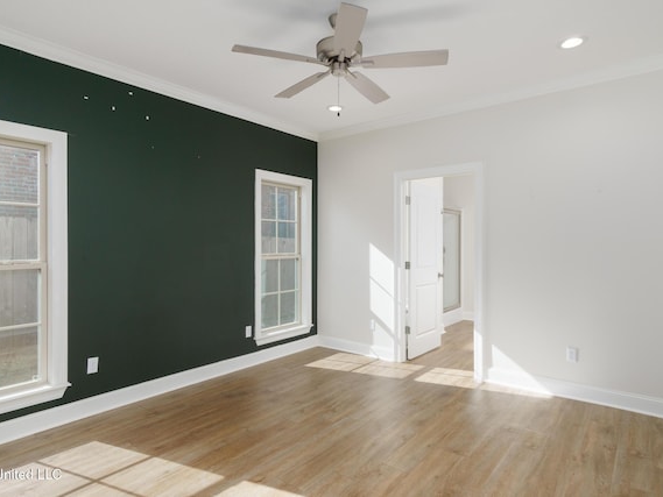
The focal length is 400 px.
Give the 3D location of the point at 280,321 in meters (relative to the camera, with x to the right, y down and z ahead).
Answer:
(-0.63, 0.90, 4.90)

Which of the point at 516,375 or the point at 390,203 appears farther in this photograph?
the point at 390,203

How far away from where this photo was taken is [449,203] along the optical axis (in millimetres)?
7071

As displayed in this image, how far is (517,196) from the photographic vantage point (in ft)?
12.3

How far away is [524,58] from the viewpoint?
3.10 metres

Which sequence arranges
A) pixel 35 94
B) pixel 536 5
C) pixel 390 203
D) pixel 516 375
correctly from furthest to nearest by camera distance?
pixel 390 203, pixel 516 375, pixel 35 94, pixel 536 5

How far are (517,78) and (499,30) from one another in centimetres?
90

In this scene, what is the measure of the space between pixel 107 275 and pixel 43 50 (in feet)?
5.58

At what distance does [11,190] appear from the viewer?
112 inches

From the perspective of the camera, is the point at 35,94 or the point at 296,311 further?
the point at 296,311

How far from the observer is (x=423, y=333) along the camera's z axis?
16.2 feet

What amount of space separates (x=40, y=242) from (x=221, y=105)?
2.09m

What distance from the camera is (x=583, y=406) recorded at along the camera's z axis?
10.9 ft

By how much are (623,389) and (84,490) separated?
3.89 m

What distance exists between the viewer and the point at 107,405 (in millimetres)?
3239

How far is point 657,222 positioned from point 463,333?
337cm

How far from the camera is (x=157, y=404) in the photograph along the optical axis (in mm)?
3366

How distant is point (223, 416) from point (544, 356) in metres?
2.84

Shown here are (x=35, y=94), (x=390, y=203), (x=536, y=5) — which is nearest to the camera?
(x=536, y=5)

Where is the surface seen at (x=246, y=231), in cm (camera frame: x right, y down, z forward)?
(-93, -19, 438)

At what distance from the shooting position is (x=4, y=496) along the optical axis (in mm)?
2151

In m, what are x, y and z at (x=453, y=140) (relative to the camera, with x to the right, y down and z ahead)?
(1.26, -1.12, 4.14)

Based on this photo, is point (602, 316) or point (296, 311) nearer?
point (602, 316)
